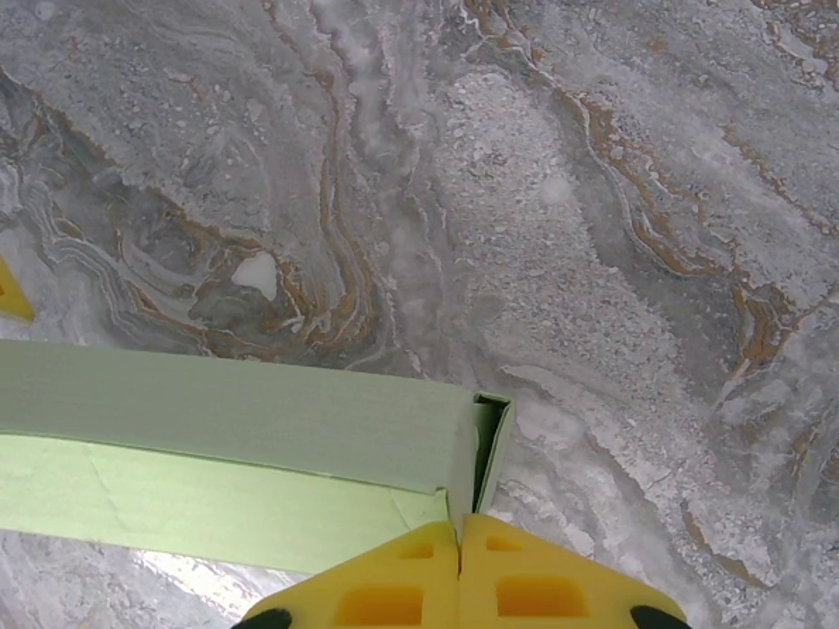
> Measured only along the gripper's pointing direction, how far away from the fingertips is the box at 226,416? Use a full sentence.
The along-axis distance from the fingertips to the box at 226,416 works out to 0.03 metres.
> Move the end effector until it points at the box at 226,416 — how far in each direction, sideways and vertical? Use a full sentence.
You point straight at the box at 226,416 after moving 0.05 metres to the left and 0.01 metres up.
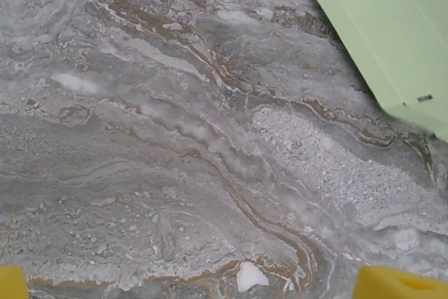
> Measured only along the gripper's pointing direction, how far away from the fingertips is the paper box at 399,31? Use a full sentence.
The along-axis distance from the fingertips to the paper box at 399,31 works out to 0.32 metres.
> Move the end effector until it points at the paper box at 399,31 — how far in each direction, sideways and vertical? Use a full sentence.
You point straight at the paper box at 399,31 after moving 0.22 metres to the right and 0.03 metres up.
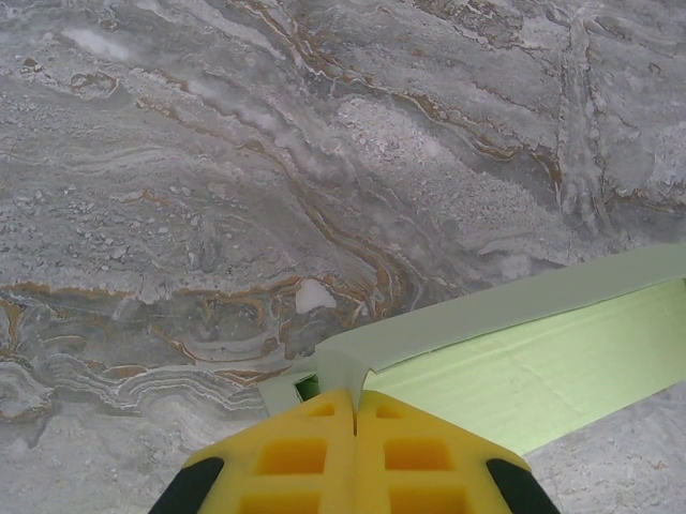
> Measured only along the gripper's pointing direction, how far away from the fingertips is the paper box at 515,375? Use a full sentence.
The along-axis distance from the fingertips to the paper box at 515,375 works out to 0.03 metres.
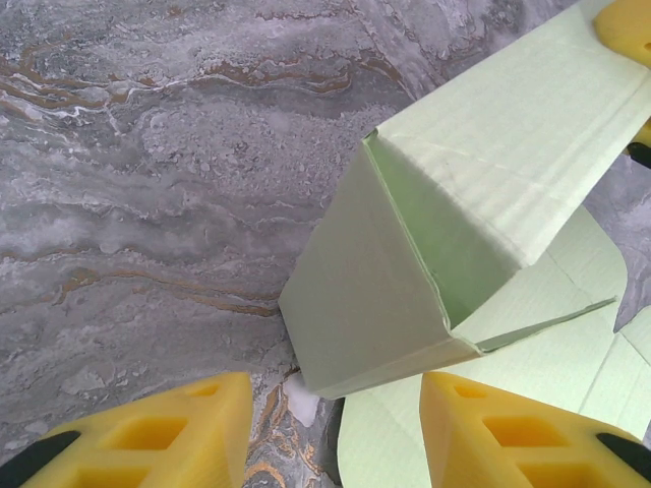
> Measured only along the gripper's pointing direction, how far away from the fingertips is the small white scrap? Use a full sentence.
The along-axis distance from the fingertips to the small white scrap works out to 0.04 metres.
